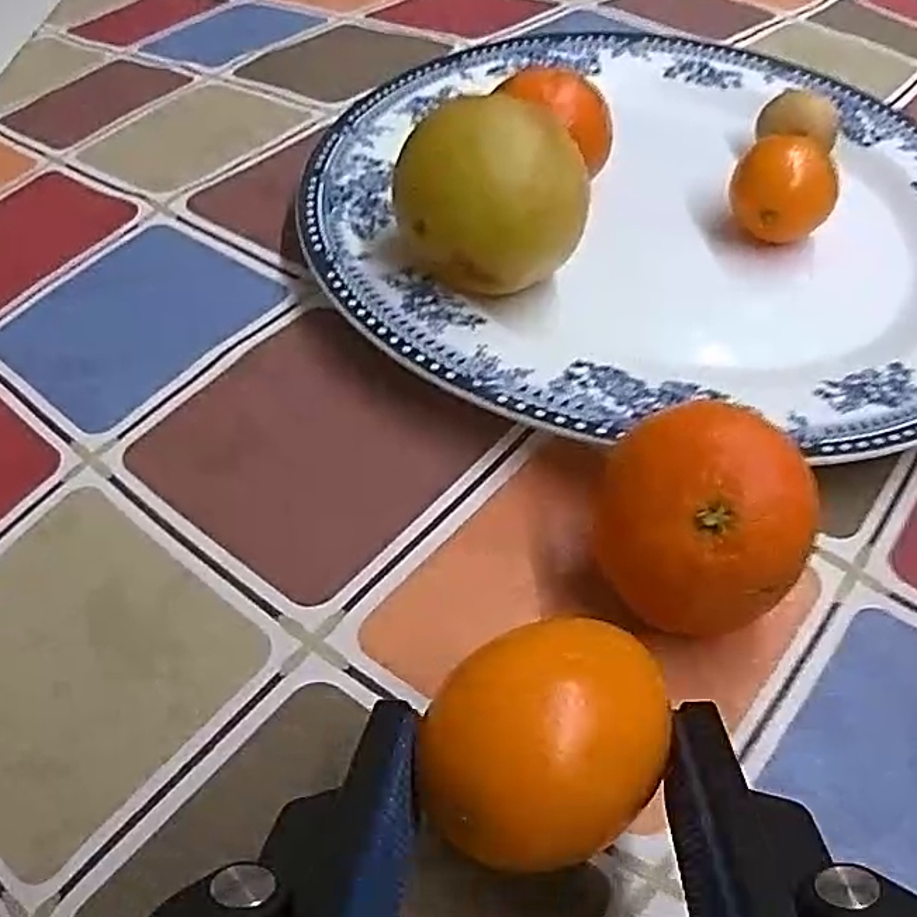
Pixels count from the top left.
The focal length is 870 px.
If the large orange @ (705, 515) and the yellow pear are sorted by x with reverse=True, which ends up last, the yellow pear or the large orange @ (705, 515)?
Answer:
the yellow pear
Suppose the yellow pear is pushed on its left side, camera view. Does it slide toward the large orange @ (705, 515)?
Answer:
yes
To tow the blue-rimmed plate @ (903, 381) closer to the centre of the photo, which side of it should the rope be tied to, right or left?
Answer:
left
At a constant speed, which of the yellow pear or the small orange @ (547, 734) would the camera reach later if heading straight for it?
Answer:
the yellow pear
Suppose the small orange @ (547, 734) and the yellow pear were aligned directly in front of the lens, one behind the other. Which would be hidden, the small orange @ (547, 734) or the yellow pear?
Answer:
the yellow pear
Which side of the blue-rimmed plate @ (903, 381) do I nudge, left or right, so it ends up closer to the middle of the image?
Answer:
right
